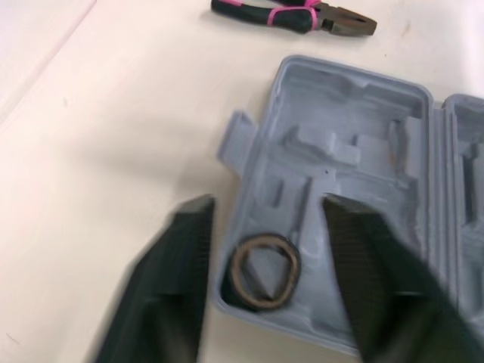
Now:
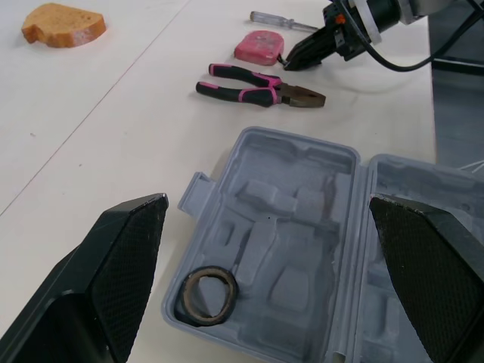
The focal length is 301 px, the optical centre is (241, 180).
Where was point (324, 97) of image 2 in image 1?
[374, 23]
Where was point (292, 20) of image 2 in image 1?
out of view
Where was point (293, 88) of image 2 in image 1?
[336, 9]
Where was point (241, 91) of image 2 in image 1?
[272, 10]
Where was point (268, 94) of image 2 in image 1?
[307, 15]
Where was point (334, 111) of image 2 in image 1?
[385, 41]
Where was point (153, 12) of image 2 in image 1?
out of view
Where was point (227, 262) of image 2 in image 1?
[282, 229]
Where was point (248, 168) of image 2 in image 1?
[291, 108]
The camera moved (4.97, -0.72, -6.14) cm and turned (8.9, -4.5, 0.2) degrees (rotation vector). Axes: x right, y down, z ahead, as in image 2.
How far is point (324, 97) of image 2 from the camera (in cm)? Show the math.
In image 1: (374, 23)
Lens distortion: small
Corrected for the turn = (374, 23) rotated by (-8.9, 4.5, -0.2) degrees = (393, 73)
Disparity in x = 393 - 324 = 69 px
Pixels from centre = 393 - 241 = 152 px
Depth = (focal length × move right - pixels from centre × move ahead) / disparity = (301 × 4.97 - 152 × (-6.14)) / 69 = (1495.97 - (-933.28)) / 69 = 2429.25 / 69 = 35.2 cm
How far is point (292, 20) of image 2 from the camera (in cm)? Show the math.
In image 1: out of view, so can't triangulate
Depth ≈ 45.1 cm
